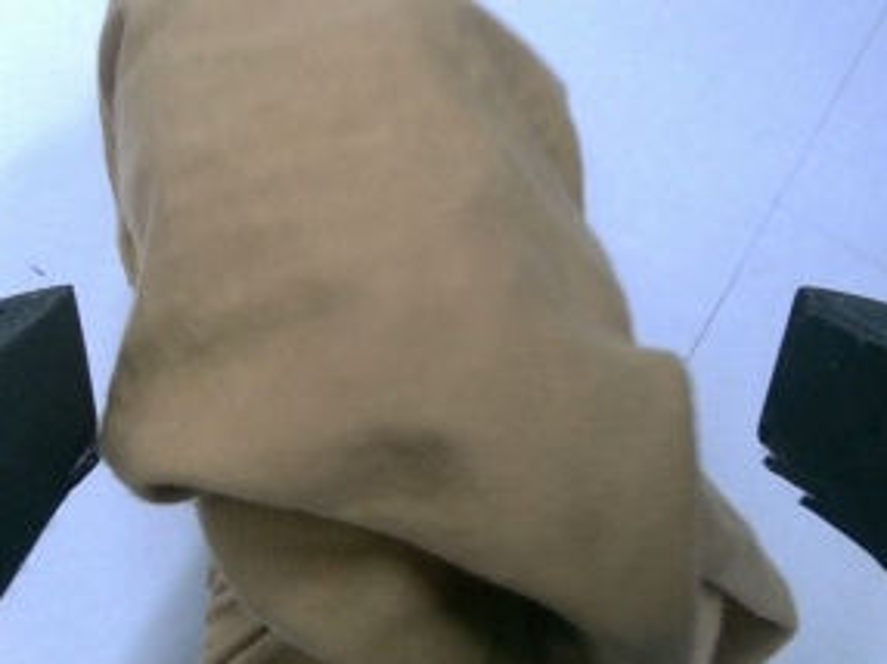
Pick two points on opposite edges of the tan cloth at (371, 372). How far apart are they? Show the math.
Real span ≈ 5.6 cm
Endpoints: (116, 372), (683, 372)
Apparent span = 683 - 116 = 567 px
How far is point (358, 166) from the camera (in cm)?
8.0
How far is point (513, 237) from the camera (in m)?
0.07
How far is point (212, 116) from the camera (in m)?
0.09
